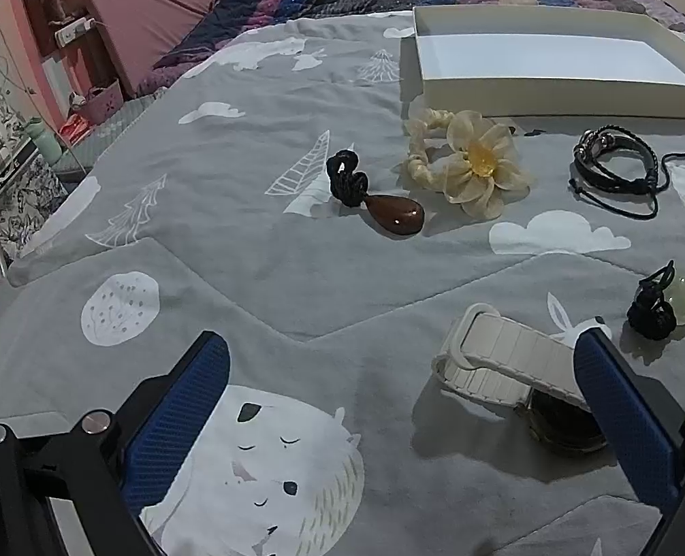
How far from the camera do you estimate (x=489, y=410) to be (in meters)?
0.156

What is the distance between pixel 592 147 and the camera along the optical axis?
23.7 centimetres

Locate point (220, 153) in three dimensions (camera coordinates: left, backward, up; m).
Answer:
(0.100, -0.319, 0.097)

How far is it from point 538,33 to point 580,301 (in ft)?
1.339

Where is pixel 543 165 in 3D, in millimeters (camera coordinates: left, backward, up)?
(-133, -249, 72)

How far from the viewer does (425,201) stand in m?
0.246

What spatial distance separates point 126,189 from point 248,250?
154mm

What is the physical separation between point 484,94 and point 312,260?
0.602ft

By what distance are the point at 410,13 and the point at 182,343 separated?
1.775 feet

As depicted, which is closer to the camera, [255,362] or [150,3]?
[255,362]

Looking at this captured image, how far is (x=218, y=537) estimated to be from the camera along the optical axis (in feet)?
0.460

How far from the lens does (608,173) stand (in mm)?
218

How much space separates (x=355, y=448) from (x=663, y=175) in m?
0.260

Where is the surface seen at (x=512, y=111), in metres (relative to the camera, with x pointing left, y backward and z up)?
(-0.131, -0.289, 0.127)

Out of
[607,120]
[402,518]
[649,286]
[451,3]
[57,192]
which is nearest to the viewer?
[402,518]

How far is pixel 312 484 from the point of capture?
0.498 feet

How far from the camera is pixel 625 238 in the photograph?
0.644 ft

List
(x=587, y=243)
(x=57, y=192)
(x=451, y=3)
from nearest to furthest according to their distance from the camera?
(x=587, y=243) → (x=57, y=192) → (x=451, y=3)

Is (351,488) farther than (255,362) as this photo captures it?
No

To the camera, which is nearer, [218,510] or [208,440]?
[218,510]

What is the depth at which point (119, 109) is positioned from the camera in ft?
4.216

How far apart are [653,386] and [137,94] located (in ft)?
5.461

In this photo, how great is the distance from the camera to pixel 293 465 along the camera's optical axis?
0.520 feet
